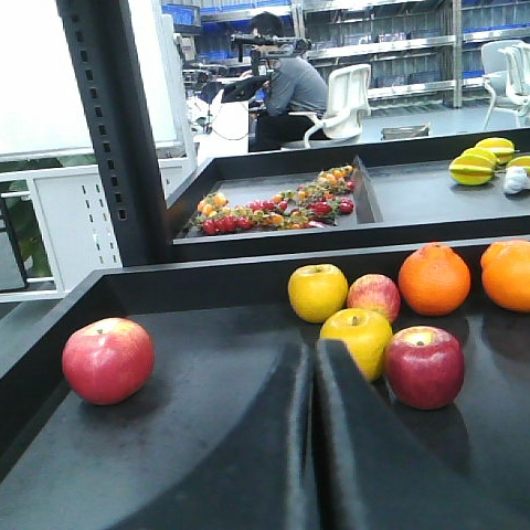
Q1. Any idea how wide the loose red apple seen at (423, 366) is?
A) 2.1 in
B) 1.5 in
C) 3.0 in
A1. C) 3.0 in

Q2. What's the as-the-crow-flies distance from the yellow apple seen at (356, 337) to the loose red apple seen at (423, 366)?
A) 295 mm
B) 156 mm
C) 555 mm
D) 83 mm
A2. D) 83 mm

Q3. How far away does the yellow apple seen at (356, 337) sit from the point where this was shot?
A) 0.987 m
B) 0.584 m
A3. B) 0.584 m

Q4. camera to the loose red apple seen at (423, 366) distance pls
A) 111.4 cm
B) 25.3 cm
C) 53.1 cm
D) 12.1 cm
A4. C) 53.1 cm

